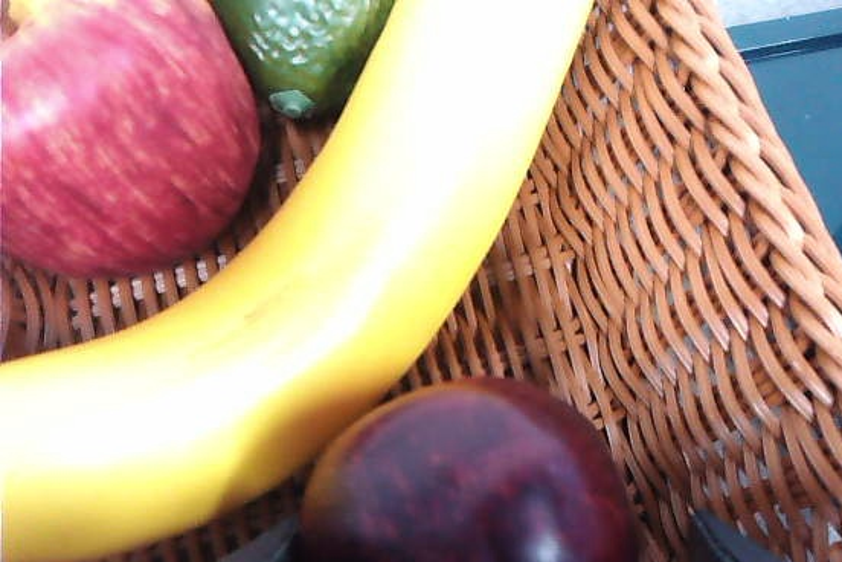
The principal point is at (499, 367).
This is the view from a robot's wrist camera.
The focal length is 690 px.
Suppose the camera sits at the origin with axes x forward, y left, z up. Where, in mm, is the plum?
98, 4, -26
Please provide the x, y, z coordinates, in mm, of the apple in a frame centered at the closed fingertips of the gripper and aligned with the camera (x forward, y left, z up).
2, 68, 72
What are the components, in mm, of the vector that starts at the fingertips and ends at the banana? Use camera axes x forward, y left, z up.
9, 40, 44
